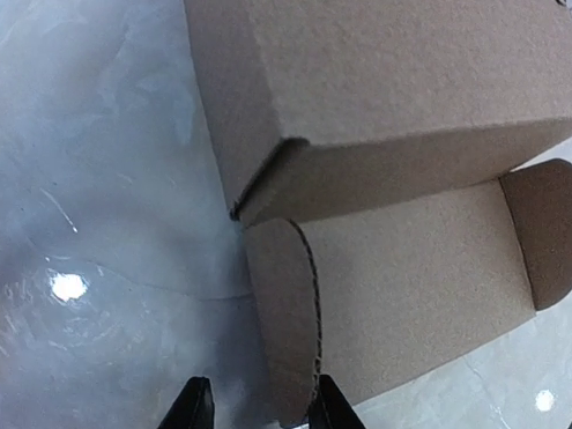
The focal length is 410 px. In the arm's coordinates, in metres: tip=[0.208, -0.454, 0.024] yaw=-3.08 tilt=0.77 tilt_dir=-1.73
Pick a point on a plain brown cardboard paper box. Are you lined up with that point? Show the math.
Plain brown cardboard paper box: pixel (374, 296)
Going straight down, the gripper lands at: (248, 382)
Error right in the picture ≈ 0.040 m
Error up in the picture ≈ 0.024 m
Picture right, in the arm's axes = (cos(yaw), sin(yaw)) = (cos(-3.08), sin(-3.08)) = (-0.998, -0.062)
Picture up, in the arm's axes = (-sin(yaw), cos(yaw)) = (0.062, -0.998)
Move = error right * picture right + error up * picture up = 0.040 * (-0.998, -0.062) + 0.024 * (0.062, -0.998) = (-0.038, -0.026) m
Target = tip + move = (0.208, -0.454) + (-0.038, -0.026) = (0.170, -0.480) m
Length of the move = sqrt((-0.038)^2 + (-0.026)^2) = 0.046 m
Lined up (within 0.02 m)? 0.046 >= 0.02, so no
